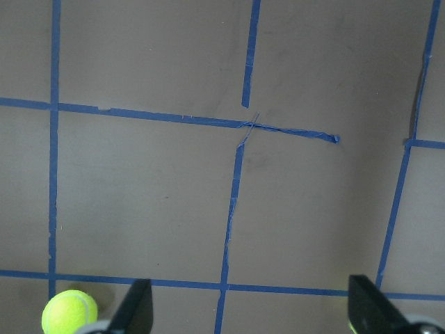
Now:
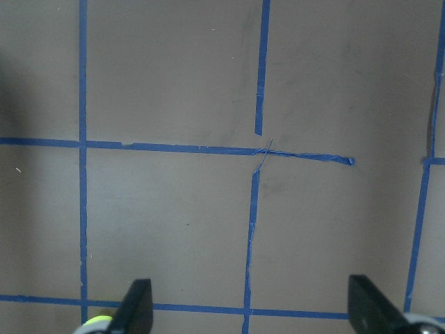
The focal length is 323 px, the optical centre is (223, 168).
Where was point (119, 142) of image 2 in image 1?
[96, 107]
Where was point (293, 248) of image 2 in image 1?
[274, 224]
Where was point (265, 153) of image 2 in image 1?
[251, 126]
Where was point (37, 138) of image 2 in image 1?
[3, 98]
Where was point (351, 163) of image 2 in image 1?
[336, 141]
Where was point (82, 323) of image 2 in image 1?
[49, 297]
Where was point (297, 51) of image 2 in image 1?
[289, 20]
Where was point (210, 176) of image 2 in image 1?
[192, 148]
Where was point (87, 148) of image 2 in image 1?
[60, 111]
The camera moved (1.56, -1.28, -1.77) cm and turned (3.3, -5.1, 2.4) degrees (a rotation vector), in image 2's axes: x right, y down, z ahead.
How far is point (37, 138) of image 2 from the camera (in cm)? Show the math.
Match in image 1: (3, 98)
Lens distortion: small
With the camera's turn undone = (3, 98) rotated by (-3.3, 5.1, -2.4) degrees = (42, 129)
Disparity in y = 129 − 138 = -9 px, too small to triangulate
Depth ≈ 44.9 cm
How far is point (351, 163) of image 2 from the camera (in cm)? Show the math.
Match in image 1: (336, 141)
Lens distortion: small
With the camera's turn undone = (336, 141) rotated by (-3.3, 5.1, -2.4) degrees = (368, 154)
Disparity in x = 368 − 351 = 17 px
Pixels from centre = 368 − 223 = 145 px
Depth = (focal length × move right − pixels from centre × move ahead) ÷ disparity = (323 × 1.56 − 145 × (-1.77)) ÷ 17 = (503.88 − (-256.65)) ÷ 17 = 760.53 ÷ 17 = 44.7 cm
